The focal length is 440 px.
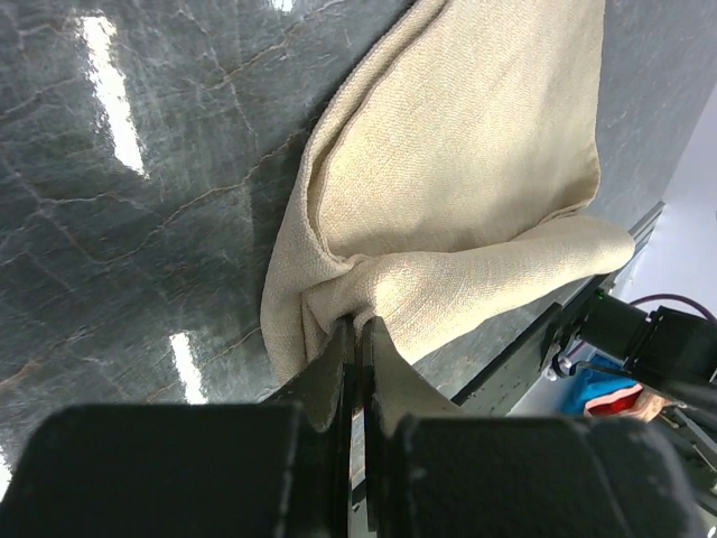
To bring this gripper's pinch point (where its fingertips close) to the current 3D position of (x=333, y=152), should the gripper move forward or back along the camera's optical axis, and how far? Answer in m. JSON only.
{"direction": "back", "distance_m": 0.021}

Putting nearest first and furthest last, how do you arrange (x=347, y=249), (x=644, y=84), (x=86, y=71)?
(x=86, y=71) → (x=347, y=249) → (x=644, y=84)

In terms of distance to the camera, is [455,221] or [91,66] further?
[455,221]

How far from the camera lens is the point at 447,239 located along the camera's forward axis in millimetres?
202

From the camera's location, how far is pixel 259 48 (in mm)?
101

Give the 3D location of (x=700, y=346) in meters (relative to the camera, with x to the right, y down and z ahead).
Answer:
(0.329, 0.075, 0.425)

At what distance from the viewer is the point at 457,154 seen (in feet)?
0.591

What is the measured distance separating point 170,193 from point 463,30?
11.1 centimetres

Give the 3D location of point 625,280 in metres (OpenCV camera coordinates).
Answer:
(0.461, 0.018, 0.769)

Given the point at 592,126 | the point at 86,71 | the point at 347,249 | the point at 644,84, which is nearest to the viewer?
the point at 86,71

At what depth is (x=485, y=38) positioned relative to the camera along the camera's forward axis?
159 millimetres

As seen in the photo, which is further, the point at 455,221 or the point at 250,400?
the point at 455,221

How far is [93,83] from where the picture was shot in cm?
8.1

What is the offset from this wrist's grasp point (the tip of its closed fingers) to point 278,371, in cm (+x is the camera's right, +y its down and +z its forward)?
(-2.8, 1.6, 0.3)

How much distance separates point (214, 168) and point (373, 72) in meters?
0.055

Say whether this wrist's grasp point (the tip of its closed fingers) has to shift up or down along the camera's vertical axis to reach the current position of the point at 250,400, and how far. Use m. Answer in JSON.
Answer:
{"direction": "down", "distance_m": 0.028}

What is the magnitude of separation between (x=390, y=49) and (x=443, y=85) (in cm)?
3.2

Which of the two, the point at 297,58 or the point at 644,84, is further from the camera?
the point at 644,84

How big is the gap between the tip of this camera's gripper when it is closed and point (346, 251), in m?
0.026

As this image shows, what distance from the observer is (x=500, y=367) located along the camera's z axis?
0.388 meters

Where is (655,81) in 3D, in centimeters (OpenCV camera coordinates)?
(23.5, -15.3, 35.1)

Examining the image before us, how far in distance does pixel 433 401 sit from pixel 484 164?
14.6 cm

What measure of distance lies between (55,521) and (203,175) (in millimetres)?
87

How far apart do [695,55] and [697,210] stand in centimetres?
34.7

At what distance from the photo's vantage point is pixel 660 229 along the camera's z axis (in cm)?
71.8

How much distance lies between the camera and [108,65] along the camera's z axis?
81 millimetres

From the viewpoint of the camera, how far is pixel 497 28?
0.530 feet
